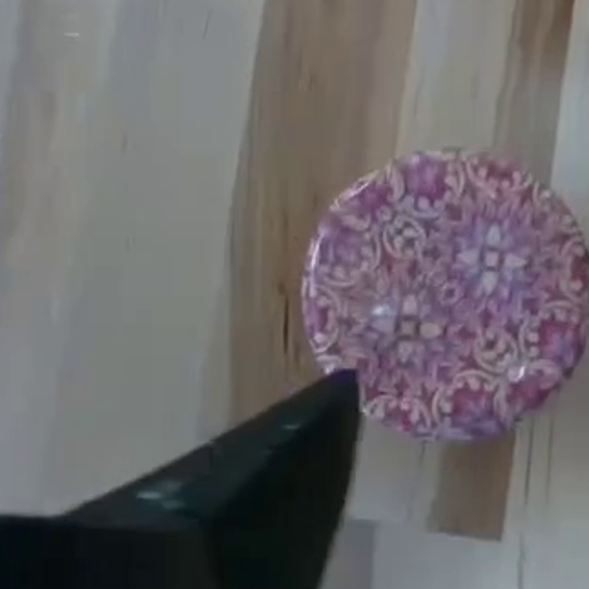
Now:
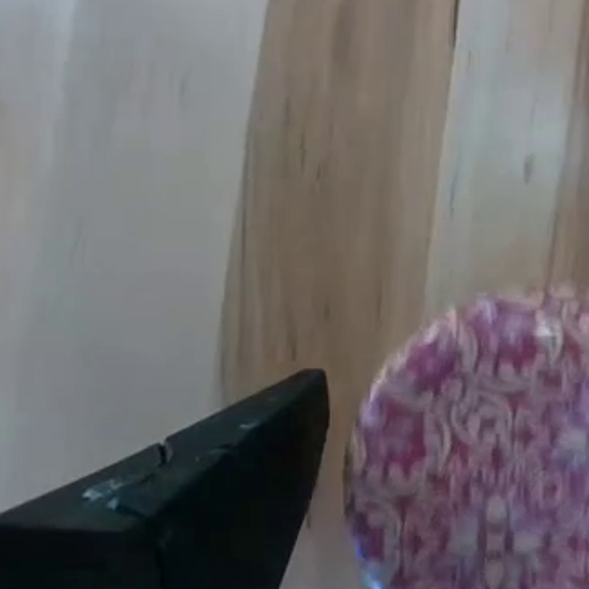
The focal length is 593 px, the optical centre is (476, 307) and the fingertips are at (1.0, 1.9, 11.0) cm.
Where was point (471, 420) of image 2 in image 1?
[396, 238]
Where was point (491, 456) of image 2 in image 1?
[409, 266]
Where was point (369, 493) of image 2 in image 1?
[320, 284]
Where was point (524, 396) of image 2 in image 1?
[435, 222]
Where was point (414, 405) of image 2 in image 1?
[357, 225]
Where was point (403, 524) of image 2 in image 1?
[342, 308]
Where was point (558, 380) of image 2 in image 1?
[460, 212]
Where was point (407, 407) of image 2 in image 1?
[352, 226]
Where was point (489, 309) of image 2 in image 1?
[416, 159]
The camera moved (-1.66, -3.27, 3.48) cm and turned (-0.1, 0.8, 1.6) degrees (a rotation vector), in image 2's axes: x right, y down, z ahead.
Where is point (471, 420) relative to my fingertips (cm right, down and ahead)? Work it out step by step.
Same point in image 1: (396, 238)
Lens distortion: small
Without the rotation = (396, 238) rotated by (0.1, -0.8, -1.6) degrees = (386, 239)
Shift in y = 239 − 420 = -181 px
Pixels from centre = 239 − 307 = -68 px
Depth = (focal length × move down − pixels from centre × move ahead) / shift = (593 × (-3.27) − (-68) × 3.48) / (-181) = (-1939.11 − (-236.64)) / (-181) = -1702.47 / (-181) = 9.4 cm
Right of the camera = (x − centre x) × depth / focal length = (471 − 476) × 9.4 / 593 = -0.1 cm
Down from the camera = (y − centre y) × depth / focal length = (420 − 307) × 9.4 / 593 = 1.8 cm
From the fingertips = (right, down, depth) − fingertips = (-0.1, 1.8, 9.4) − (1.0, 1.9, 11.0) = (-1.1, -0.1, -1.6) cm
Is that point where the fingertips would close? yes
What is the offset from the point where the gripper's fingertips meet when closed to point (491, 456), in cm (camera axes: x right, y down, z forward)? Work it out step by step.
Same point in image 1: (409, 266)
Lens distortion: small
Without the rotation = (409, 266) rotated by (0.1, -0.8, -1.6) degrees = (399, 267)
Shift in y = 267 − 456 = -189 px
Pixels from centre = 267 − 307 = -40 px
Depth = (focal length × move down − pixels from centre × move ahead) / shift = (593 × (-3.27) − (-40) × 3.48) / (-189) = (-1939.11 − (-139.2)) / (-189) = -1799.91 / (-189) = 9.5 cm
Right of the camera = (x − centre x) × depth / focal length = (491 − 476) × 9.5 / 593 = 0.2 cm
Down from the camera = (y − centre y) × depth / focal length = (456 − 307) × 9.5 / 593 = 2.4 cm
From the fingertips = (right, down, depth) − fingertips = (0.2, 2.4, 9.5) − (1.0, 1.9, 11.0) = (-0.8, 0.5, -1.5) cm
Is that point where the fingertips would close? yes
